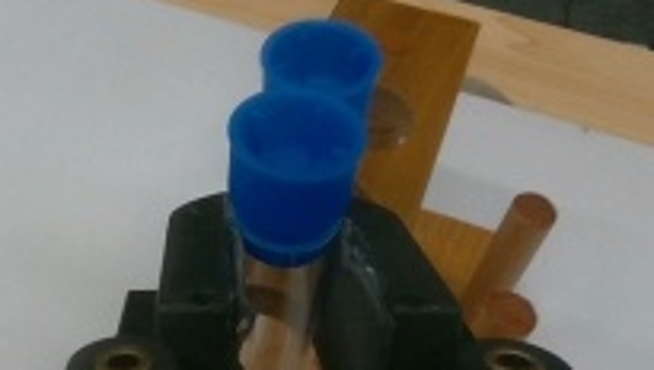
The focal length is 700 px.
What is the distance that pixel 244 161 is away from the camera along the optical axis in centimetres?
6.9

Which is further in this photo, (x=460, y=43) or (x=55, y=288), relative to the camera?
(x=55, y=288)

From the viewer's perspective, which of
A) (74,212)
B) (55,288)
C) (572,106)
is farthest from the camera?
(572,106)

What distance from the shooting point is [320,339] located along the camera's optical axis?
0.303 feet

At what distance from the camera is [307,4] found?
36.9 centimetres

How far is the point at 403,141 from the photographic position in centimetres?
14.7

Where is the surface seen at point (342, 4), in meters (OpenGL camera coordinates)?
(0.003, 0.045, -0.180)

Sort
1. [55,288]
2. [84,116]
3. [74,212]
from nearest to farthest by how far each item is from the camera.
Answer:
[55,288], [74,212], [84,116]

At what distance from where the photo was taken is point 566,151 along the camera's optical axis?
11.02 inches

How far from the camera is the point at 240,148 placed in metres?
0.069

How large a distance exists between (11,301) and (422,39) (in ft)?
0.469

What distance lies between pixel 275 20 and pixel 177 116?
10.7 centimetres

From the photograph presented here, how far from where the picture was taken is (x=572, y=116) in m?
0.327

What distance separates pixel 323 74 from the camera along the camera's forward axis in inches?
3.19

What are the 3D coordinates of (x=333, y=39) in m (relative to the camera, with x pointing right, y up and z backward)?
(0.000, 0.017, -0.081)

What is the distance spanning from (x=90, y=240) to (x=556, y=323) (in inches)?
5.90

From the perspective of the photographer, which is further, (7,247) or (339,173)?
(7,247)

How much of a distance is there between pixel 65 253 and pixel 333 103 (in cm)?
17.1

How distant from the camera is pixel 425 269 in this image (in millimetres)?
84

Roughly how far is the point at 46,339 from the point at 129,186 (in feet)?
0.217

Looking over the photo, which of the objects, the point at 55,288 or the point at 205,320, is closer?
the point at 205,320

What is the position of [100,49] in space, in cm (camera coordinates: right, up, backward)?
(-9.9, 5.9, -29.3)

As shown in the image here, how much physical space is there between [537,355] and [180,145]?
0.661 feet
